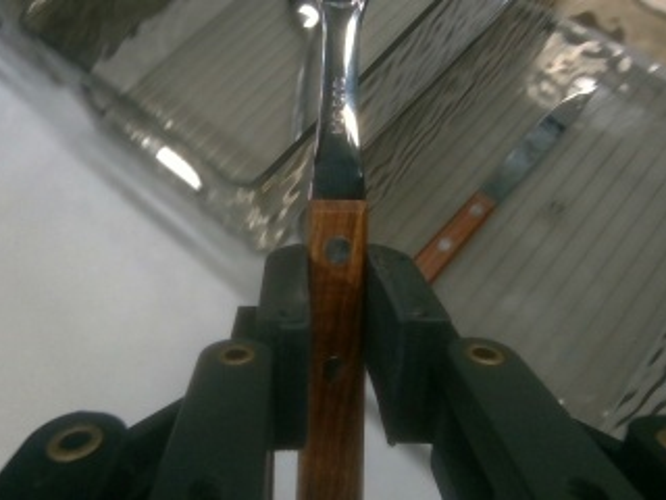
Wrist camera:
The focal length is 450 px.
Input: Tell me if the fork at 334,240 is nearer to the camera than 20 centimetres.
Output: yes
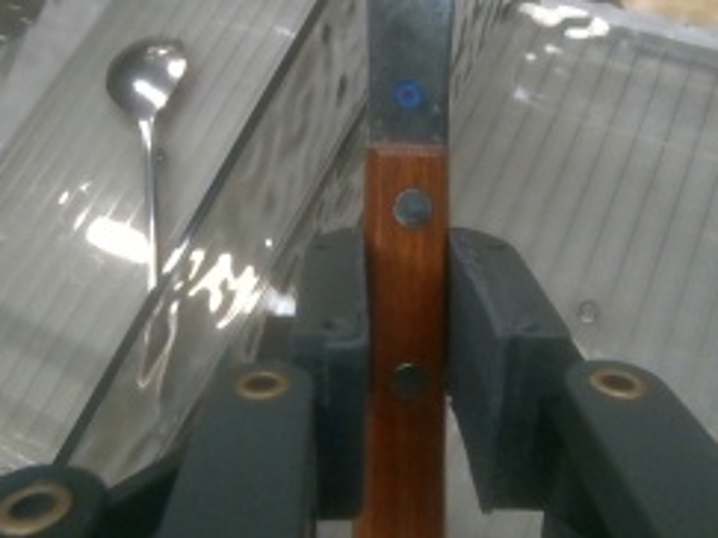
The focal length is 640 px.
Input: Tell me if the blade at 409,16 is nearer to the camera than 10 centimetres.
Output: yes
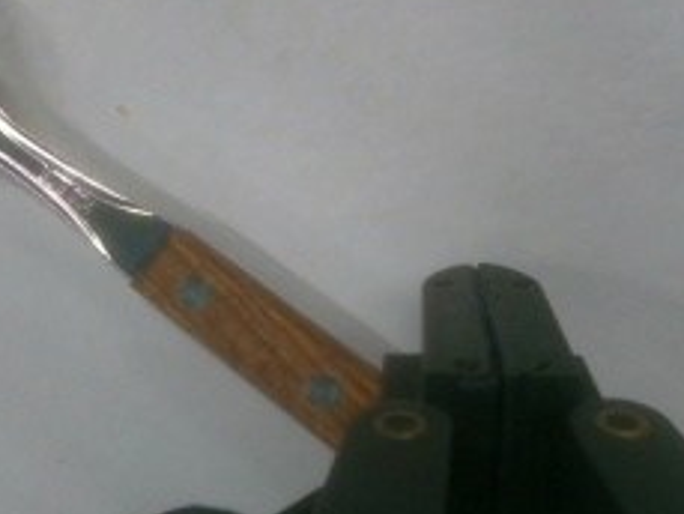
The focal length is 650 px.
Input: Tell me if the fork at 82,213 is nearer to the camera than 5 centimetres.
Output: no
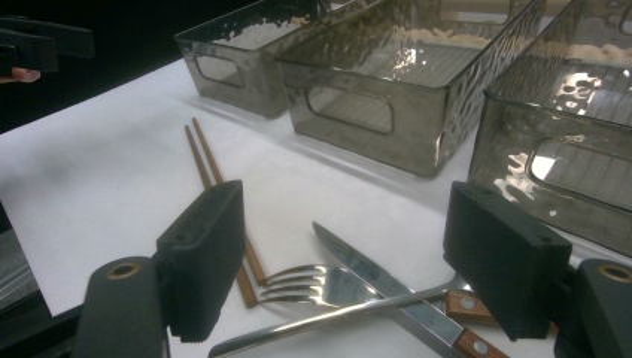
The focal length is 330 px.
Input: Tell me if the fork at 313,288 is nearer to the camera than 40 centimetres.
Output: yes
